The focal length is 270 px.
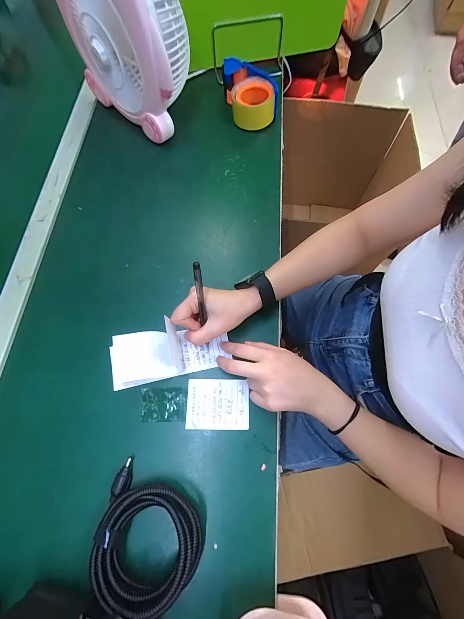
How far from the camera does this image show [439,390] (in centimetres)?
25.1

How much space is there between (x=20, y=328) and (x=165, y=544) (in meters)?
0.351

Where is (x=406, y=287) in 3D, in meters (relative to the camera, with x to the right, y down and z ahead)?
(0.181, -0.023, 0.285)

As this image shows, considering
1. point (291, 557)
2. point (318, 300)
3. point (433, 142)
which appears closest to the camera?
point (318, 300)

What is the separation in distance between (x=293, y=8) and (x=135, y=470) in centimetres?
80.9

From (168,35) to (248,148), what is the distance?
0.203 m

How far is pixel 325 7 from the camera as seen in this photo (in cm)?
53.5

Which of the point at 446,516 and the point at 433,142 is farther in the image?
the point at 433,142

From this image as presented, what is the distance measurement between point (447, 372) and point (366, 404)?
21.4cm

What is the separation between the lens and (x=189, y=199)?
503mm

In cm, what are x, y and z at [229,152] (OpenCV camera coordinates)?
(-0.6, -30.2, 53.4)

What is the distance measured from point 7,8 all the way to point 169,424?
1.631m

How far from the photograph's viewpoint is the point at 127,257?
461mm

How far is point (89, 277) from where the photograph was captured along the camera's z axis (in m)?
0.449

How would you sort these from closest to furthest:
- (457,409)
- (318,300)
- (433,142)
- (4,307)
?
(457,409) → (4,307) → (318,300) → (433,142)

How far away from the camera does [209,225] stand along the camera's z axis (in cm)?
48.4

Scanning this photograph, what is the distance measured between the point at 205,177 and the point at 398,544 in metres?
0.920

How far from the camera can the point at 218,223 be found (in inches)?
19.07

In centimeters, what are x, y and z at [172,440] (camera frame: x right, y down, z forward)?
(-7.9, 17.4, 36.2)

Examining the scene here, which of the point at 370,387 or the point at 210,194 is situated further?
the point at 210,194

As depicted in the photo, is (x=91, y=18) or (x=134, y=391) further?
(x=91, y=18)

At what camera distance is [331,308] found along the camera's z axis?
539mm

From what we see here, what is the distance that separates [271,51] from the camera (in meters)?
0.613
